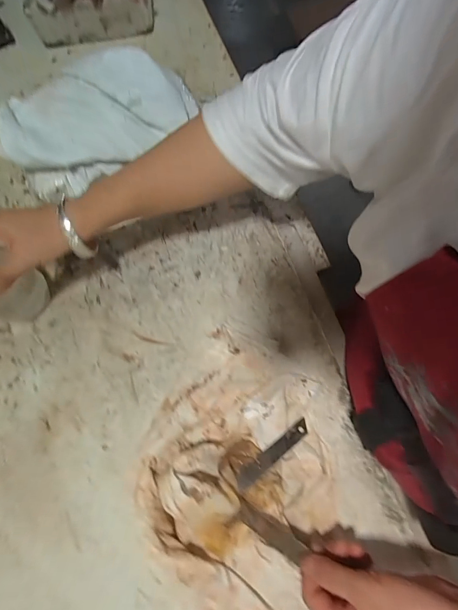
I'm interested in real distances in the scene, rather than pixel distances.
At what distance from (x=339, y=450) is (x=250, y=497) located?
4.26 inches

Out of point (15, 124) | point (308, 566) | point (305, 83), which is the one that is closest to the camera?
point (305, 83)

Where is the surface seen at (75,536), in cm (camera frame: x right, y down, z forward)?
(-16.3, 24.7, 35.6)

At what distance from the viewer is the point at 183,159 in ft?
1.030

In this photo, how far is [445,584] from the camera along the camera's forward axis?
9.82 inches

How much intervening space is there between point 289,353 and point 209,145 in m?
0.242

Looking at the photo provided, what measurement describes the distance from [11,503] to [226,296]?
338mm

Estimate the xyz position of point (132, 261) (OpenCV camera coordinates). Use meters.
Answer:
(-0.131, -0.059, 0.458)

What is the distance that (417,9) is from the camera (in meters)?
0.171

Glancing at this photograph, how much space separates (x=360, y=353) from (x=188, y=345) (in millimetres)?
200

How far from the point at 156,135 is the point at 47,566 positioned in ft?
1.603

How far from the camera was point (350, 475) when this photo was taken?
35.2 centimetres

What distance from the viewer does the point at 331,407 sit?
376 mm

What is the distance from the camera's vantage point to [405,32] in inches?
7.02

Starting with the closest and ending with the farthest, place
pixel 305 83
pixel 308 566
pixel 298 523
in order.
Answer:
pixel 305 83
pixel 308 566
pixel 298 523

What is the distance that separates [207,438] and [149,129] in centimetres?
36.4

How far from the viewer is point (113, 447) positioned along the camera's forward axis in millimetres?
381

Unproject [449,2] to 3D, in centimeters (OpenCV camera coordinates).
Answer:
(10.6, -14.5, 15.9)

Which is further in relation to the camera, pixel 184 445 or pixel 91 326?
pixel 91 326

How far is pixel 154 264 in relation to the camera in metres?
0.454

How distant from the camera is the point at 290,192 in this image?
340mm

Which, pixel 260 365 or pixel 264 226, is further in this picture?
pixel 264 226

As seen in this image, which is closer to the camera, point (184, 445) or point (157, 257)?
point (184, 445)
